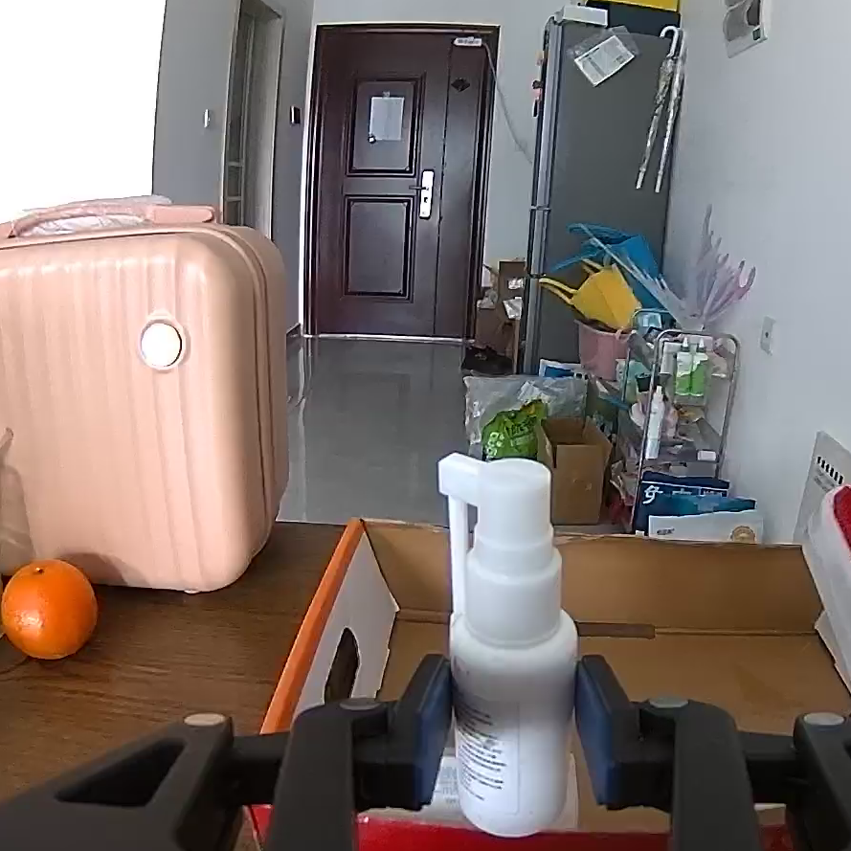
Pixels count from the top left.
Judging by the image, which way, down or up, should the white spray bottle go to reach the suitcase at 107,336?
Up.
If the suitcase at 107,336 stays put, which way does the white spray bottle go to reach it, right or left?
Left.
vertically in the picture, does the cardboard box at 570,444 go down or up to reach the white spray bottle?
Down.
Which way does the cardboard box at 570,444 need to move, left or right, to be horizontally centred in the photo?
Left.
